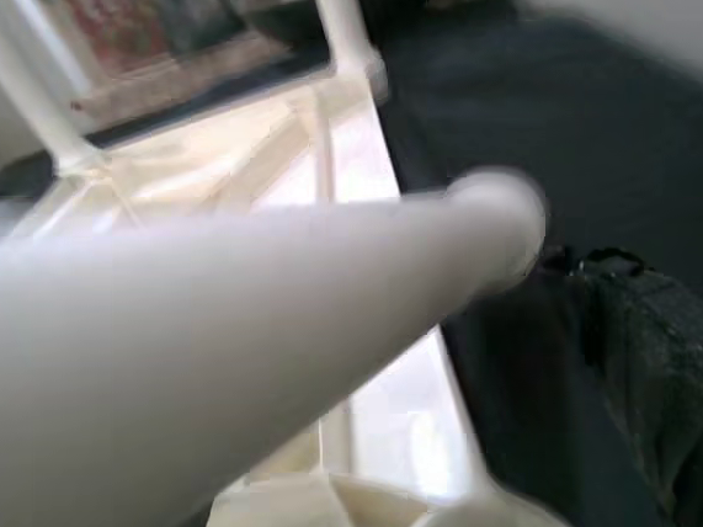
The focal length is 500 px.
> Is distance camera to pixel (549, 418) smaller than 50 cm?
yes
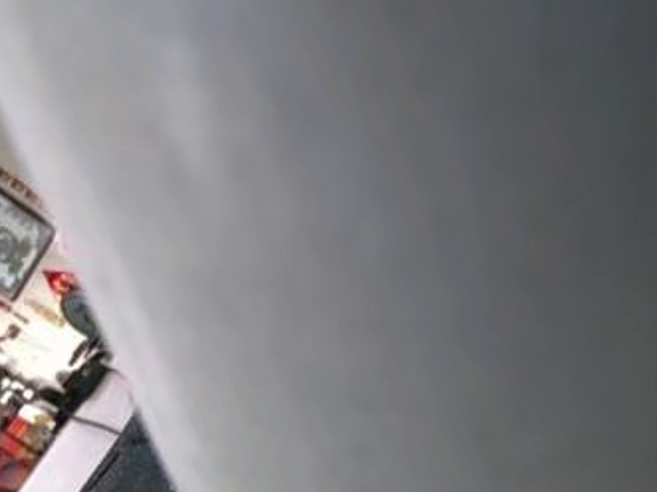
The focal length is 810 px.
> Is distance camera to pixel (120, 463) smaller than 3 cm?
no
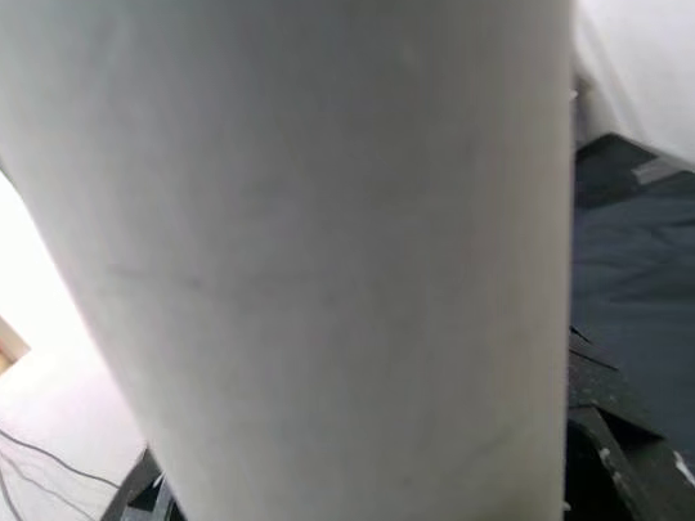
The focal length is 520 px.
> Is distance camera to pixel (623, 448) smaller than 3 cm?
no
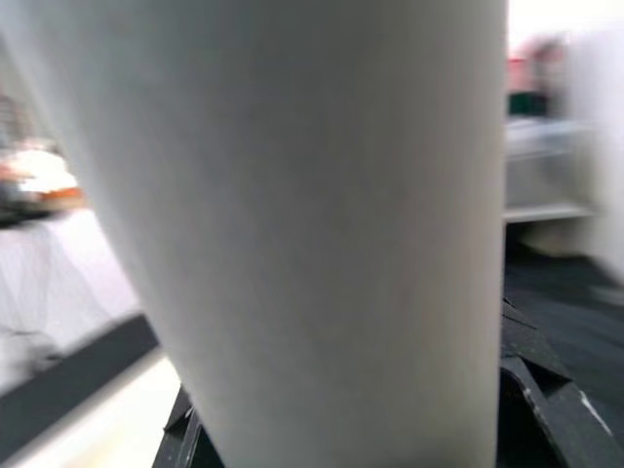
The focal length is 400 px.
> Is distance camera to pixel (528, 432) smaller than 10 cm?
yes
